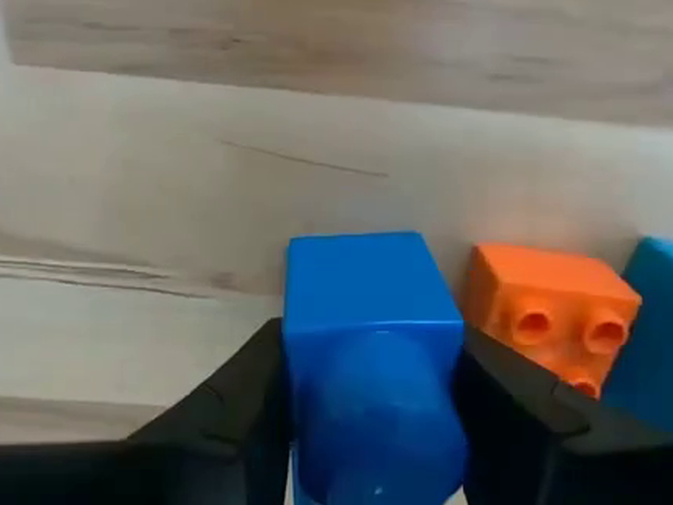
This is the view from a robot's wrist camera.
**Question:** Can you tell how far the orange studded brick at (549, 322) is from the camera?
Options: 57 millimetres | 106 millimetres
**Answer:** 106 millimetres

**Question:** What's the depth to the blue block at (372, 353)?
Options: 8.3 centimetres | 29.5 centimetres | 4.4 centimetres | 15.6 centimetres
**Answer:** 8.3 centimetres

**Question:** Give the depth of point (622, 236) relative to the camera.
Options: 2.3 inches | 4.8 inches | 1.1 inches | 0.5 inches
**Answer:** 4.8 inches

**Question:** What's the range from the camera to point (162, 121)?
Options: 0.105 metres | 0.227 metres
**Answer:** 0.105 metres

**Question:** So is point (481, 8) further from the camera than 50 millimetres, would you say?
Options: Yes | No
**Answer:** Yes

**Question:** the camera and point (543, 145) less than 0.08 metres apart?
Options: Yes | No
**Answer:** No

